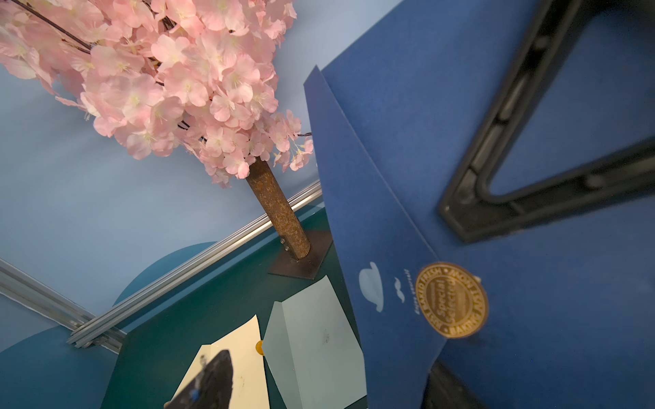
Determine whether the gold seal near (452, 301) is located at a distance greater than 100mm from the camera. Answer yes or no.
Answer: no
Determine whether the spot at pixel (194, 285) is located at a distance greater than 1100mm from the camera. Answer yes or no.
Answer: no
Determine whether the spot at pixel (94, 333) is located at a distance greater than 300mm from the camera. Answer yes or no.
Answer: yes
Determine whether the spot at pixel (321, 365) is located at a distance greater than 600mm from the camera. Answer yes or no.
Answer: no
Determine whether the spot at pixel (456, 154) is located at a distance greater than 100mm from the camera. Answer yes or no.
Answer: no
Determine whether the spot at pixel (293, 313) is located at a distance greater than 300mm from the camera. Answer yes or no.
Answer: yes
